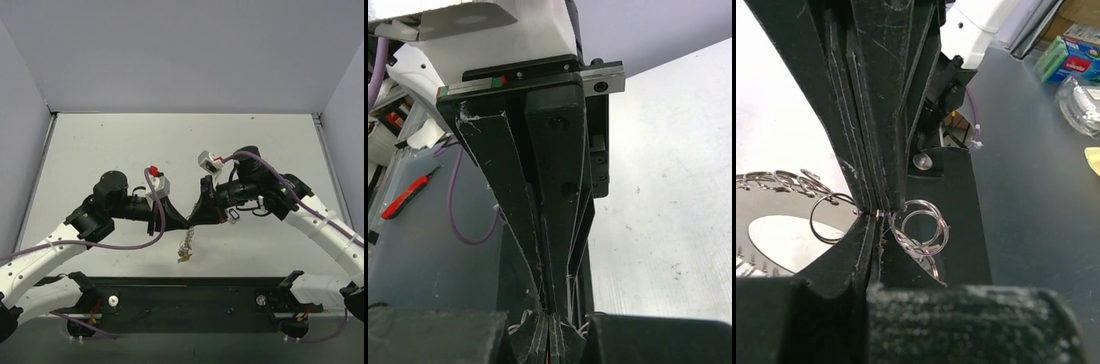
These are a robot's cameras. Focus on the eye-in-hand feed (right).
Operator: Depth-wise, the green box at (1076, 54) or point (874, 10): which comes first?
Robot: point (874, 10)
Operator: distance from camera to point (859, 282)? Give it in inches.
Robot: roughly 3 inches
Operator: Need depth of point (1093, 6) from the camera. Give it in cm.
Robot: roughly 75 centimetres
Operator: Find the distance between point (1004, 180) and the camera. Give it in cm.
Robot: roughly 55 centimetres
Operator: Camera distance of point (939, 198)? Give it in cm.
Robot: roughly 49 centimetres
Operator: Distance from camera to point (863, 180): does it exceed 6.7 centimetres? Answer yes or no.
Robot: yes
